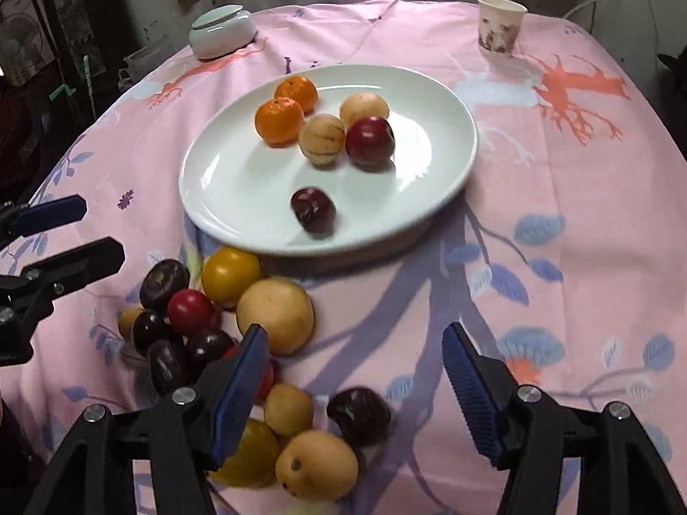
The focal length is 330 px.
If the robot picked up the dark red fruit near (369, 144), it would carry it to the white plate near (237, 183) by moving it to the left in the frame.
In terms of distance from the viewer, the white plate near (237, 183) is, compared with the tan fruit near (279, 305), farther.
Toward the white plate near (237, 183), the tan fruit near (279, 305) must move in the image in this vertical direction: up.
Vertical direction of the tan fruit near (279, 305) from the dark red fruit near (369, 144) in the frame: down
